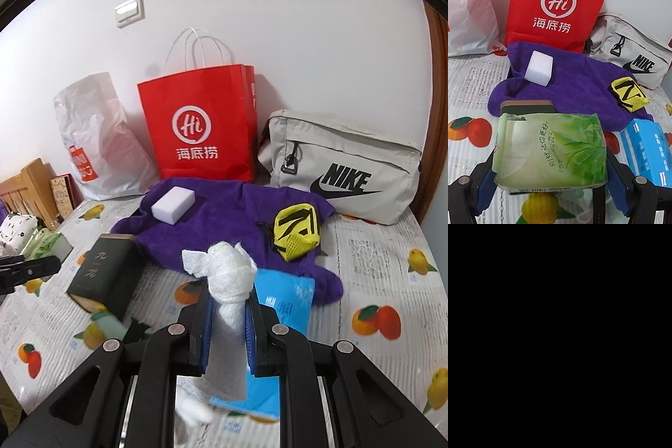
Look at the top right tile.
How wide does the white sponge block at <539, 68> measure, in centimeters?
5.2
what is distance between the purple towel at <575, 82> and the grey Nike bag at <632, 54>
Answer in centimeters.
21.3
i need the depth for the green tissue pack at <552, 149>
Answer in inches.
3.8
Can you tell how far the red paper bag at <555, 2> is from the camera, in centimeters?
31.8
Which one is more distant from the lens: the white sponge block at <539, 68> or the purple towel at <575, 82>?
purple towel
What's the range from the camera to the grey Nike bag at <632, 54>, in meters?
0.417
